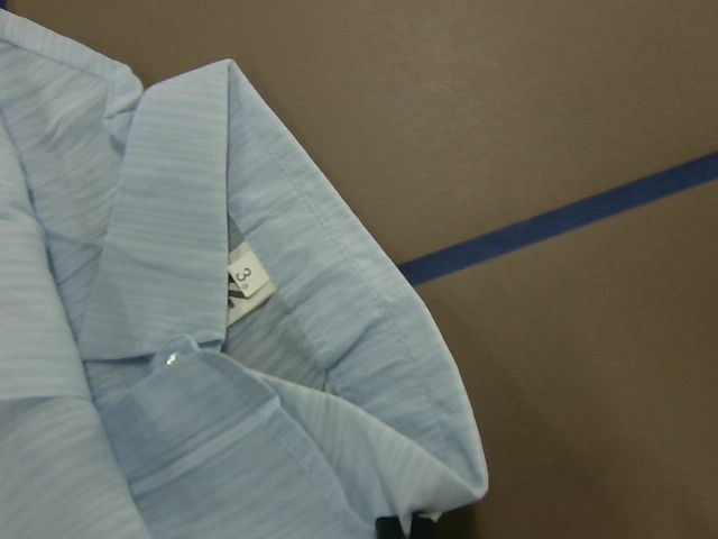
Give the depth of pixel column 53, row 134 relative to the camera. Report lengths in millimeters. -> About 226 millimeters from the camera.
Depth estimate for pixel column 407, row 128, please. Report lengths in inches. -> 8.4 inches.
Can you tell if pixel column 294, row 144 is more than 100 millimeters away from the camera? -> Yep
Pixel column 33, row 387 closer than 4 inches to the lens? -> Nope
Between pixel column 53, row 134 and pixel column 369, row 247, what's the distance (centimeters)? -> Around 15.2 centimeters.
